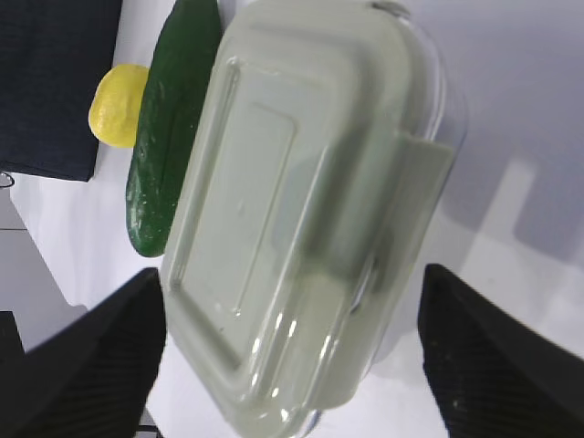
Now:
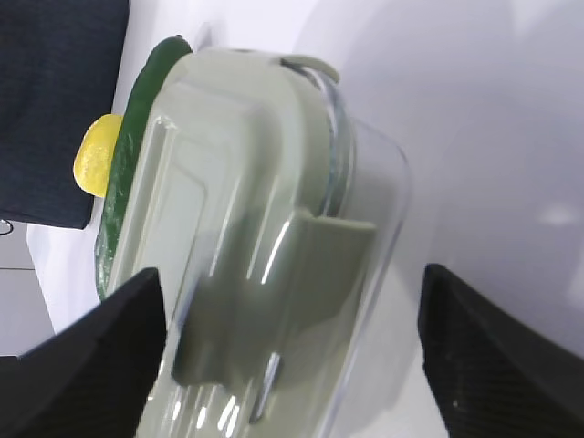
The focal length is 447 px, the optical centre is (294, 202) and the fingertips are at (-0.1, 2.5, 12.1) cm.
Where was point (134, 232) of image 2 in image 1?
[206, 170]
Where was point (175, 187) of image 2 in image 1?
[255, 124]
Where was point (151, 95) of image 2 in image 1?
[181, 44]
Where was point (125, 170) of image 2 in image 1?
[157, 117]
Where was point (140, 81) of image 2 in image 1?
[168, 30]
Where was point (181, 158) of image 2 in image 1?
[261, 96]
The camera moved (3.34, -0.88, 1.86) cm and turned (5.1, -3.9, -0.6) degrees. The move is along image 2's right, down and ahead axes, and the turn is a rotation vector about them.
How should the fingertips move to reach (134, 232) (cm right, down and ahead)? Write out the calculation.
In image 1: (206, 170)
Lens distortion: small
Corrected for the turn = (206, 170) rotated by (-5.1, 3.9, 0.6) degrees = (238, 209)
Parallax in x = 238 - 134 = 104 px
Pixels from centre = 238 - 294 = -56 px
Depth = (focal length * move right - pixels from centre * move ahead) / parallax = (447 * 3.34 - (-56) * 1.86) / 104 = (1492.98 - (-104.16)) / 104 = 1597.14 / 104 = 15.4 cm
Right of the camera = (x - centre x) * depth / focal length = (134 - 294) * 15.4 / 447 = -5.5 cm
Down from the camera = (y - centre y) * depth / focal length = (232 - 202) * 15.4 / 447 = 1.0 cm
Offset = (right, down, depth) - fingertips = (-5.5, 1.0, 15.4) - (-0.1, 2.5, 12.1) = (-5.4, -1.5, 3.3) cm
Between the fingers? no
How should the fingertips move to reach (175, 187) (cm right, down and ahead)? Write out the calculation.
In image 1: (255, 124)
Lens distortion: small
Corrected for the turn = (255, 124) rotated by (-5.1, 3.9, 0.6) degrees = (286, 164)
Parallax in x = 286 - 175 = 111 px
Pixels from centre = 286 - 294 = -8 px
Depth = (focal length * move right - pixels from centre * move ahead) / parallax = (447 * 3.34 - (-8) * 1.86) / 111 = (1492.98 - (-14.88)) / 111 = 1507.86 / 111 = 13.6 cm
Right of the camera = (x - centre x) * depth / focal length = (175 - 294) * 13.6 / 447 = -3.6 cm
Down from the camera = (y - centre y) * depth / focal length = (187 - 202) * 13.6 / 447 = -0.5 cm
Offset = (right, down, depth) - fingertips = (-3.6, -0.5, 13.6) - (-0.1, 2.5, 12.1) = (-3.5, -3.0, 1.5) cm
Between the fingers? no
